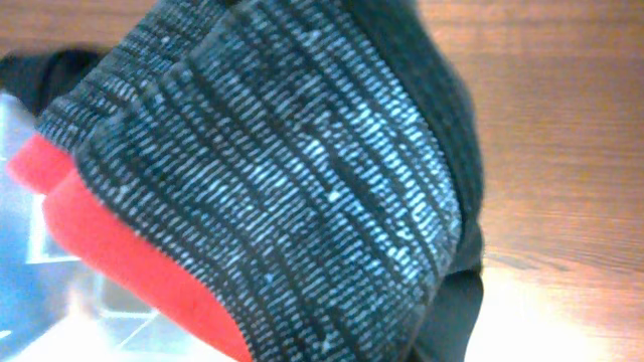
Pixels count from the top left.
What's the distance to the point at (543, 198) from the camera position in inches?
Roughly 15.9 inches.

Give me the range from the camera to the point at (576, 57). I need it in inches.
Roughly 16.6 inches.

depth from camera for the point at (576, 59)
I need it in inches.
Roughly 16.6 inches.

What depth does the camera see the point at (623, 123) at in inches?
Roughly 16.2 inches.

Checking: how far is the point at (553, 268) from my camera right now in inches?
Roughly 15.6 inches.

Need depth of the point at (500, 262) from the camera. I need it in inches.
Roughly 15.7 inches.

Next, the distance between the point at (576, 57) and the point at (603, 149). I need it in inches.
Roughly 4.9 inches.

